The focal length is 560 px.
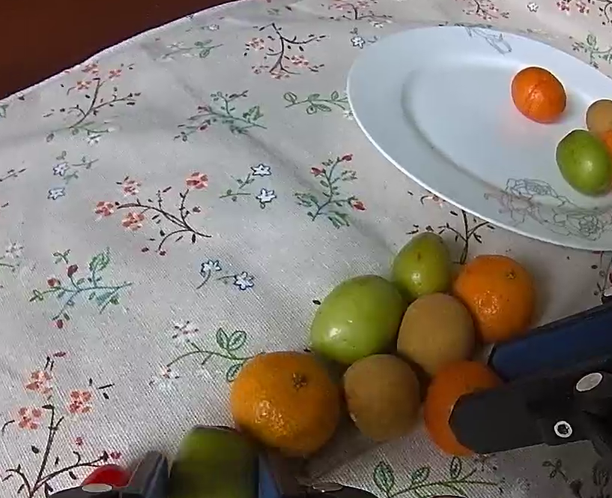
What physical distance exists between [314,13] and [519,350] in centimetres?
31.2

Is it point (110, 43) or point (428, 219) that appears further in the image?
point (110, 43)

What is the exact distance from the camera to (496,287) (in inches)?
7.67

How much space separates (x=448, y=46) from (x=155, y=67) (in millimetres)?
187

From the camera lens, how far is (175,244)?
0.235 metres

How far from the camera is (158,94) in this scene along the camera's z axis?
31.2 cm

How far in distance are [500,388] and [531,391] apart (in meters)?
0.010

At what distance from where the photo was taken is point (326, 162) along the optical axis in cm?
27.6

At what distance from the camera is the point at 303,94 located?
31.6 cm

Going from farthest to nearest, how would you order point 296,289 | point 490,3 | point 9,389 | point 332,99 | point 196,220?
point 490,3, point 332,99, point 196,220, point 296,289, point 9,389

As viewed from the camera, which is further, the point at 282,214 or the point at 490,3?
the point at 490,3

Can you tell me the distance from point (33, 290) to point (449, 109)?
9.33 inches

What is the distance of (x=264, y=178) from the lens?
0.261 m

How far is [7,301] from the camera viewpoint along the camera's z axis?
8.34 inches

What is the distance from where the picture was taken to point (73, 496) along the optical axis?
3.58 inches

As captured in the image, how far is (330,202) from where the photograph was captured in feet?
0.832

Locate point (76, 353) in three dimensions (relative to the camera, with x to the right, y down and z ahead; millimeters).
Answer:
(-86, 38, 196)

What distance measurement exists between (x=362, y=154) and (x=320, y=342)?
12.4 cm

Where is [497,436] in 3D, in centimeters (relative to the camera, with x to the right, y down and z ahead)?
(5.4, 4.9, 14.2)

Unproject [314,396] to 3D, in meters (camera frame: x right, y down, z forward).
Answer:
(0.003, 0.044, 0.164)

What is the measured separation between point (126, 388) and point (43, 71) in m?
0.246

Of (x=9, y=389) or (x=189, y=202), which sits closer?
(x=9, y=389)

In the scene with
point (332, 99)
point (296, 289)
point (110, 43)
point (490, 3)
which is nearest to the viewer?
point (296, 289)
